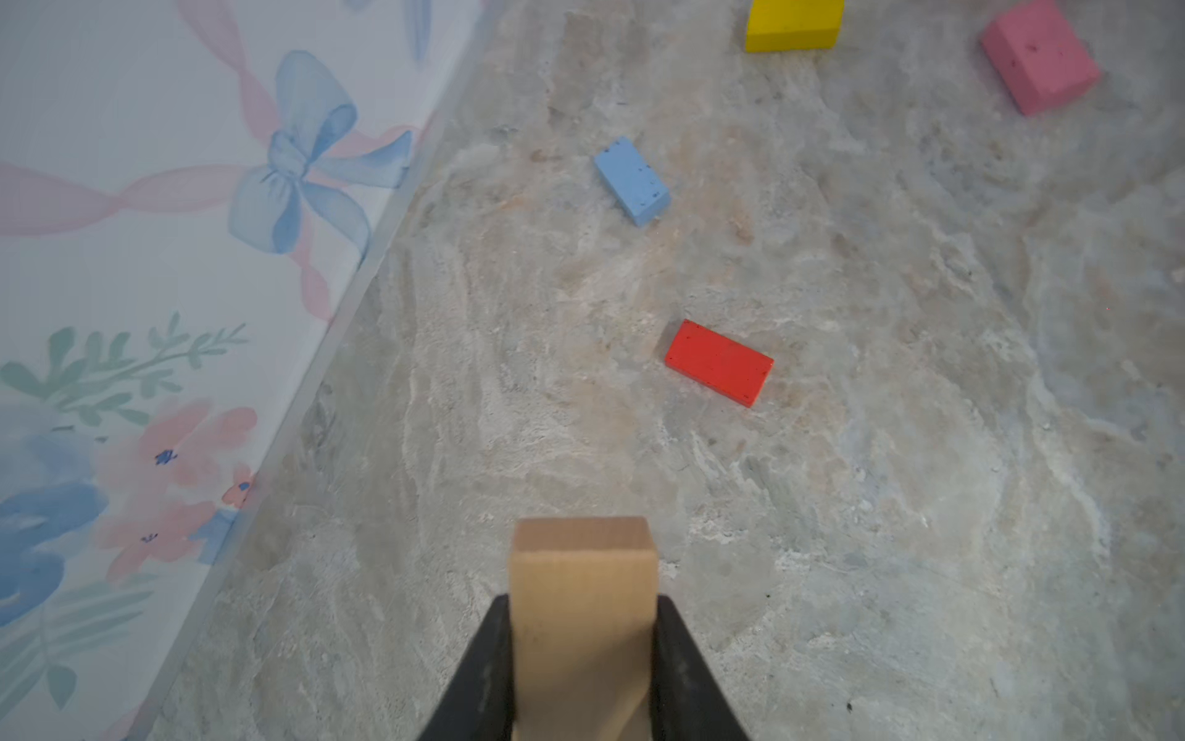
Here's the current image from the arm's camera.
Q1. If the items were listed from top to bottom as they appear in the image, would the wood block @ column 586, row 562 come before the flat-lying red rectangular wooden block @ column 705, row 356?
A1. no

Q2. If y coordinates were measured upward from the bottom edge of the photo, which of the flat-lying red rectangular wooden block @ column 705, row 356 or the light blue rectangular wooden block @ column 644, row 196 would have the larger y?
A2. the light blue rectangular wooden block

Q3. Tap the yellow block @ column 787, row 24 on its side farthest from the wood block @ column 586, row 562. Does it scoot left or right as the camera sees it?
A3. left

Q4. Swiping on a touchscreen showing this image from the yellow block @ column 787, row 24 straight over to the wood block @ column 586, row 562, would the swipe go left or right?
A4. left

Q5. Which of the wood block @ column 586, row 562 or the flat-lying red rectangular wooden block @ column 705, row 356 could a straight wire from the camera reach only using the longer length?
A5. the flat-lying red rectangular wooden block

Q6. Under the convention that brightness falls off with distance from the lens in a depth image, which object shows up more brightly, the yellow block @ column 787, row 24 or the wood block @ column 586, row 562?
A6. the wood block

